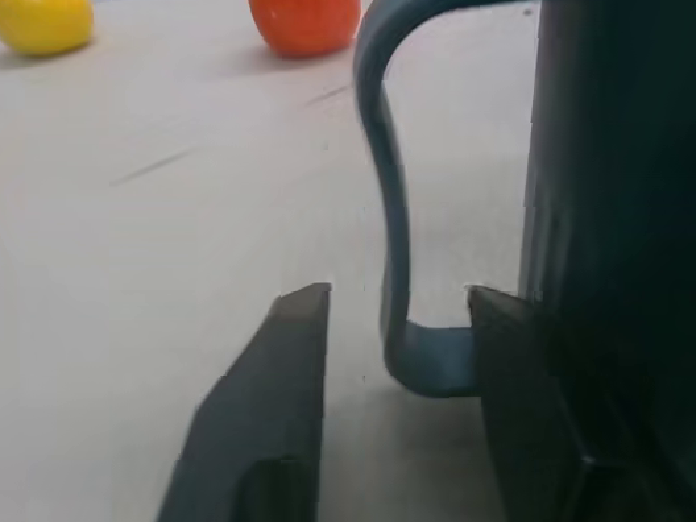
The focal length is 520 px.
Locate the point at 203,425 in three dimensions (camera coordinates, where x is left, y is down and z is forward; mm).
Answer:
(17, 20, 62)

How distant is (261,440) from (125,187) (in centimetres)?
18.0

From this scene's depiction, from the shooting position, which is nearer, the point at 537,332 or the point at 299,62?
the point at 537,332

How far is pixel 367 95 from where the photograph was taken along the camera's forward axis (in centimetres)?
7.0

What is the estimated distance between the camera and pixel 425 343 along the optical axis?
0.093m

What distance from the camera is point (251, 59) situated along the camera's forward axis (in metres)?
0.322

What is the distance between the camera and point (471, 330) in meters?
0.096

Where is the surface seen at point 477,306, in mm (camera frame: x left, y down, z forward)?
(-22, 8, 87)

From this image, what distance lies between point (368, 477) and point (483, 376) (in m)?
0.029

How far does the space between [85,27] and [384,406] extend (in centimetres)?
39.7

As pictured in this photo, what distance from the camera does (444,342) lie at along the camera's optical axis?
0.093 metres

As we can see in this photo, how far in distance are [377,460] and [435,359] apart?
0.023 m

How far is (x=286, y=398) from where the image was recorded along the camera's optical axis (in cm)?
6.4

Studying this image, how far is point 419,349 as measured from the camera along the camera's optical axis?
92mm

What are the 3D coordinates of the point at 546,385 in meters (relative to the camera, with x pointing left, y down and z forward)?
(-0.025, 0.016, 0.064)

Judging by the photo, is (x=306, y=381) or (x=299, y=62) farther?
(x=299, y=62)

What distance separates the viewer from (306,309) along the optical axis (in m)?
0.079

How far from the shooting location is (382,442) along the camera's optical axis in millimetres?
99

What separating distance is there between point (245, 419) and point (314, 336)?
0.016 m
